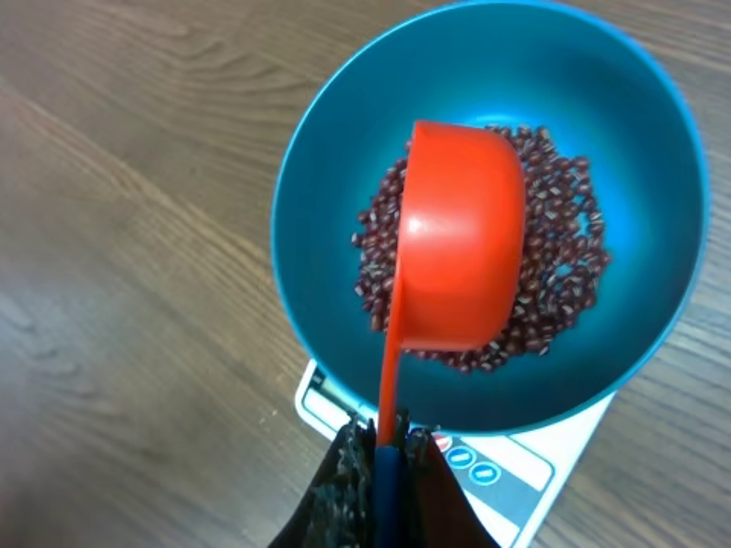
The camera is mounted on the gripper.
Determine the distance from point column 58, row 396 to point column 658, row 524. I need it in cm. Tell me briefly.

Straight line: 43.5 centimetres.

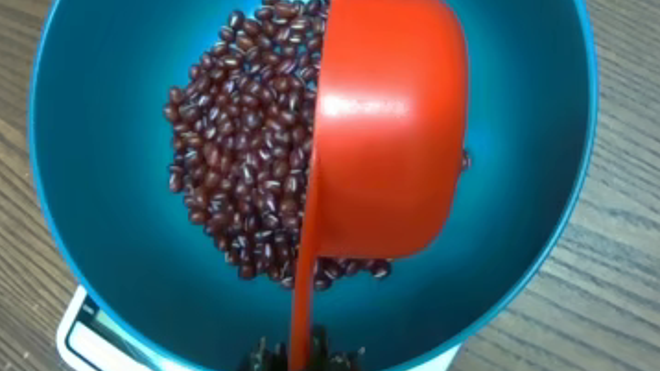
Determine the distance from point column 203, row 95 to point column 209, row 368. I need it in cm. Tell me briefly.

Straight line: 11.0 centimetres.

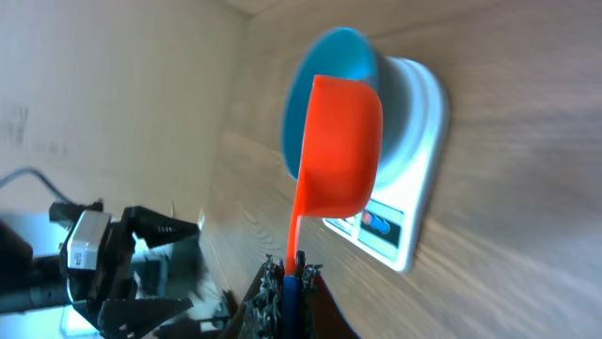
Determine the distance from point column 266, row 115 to point column 29, row 45. I need it in cm. Tell me briefly.

Straight line: 65.1 centimetres.

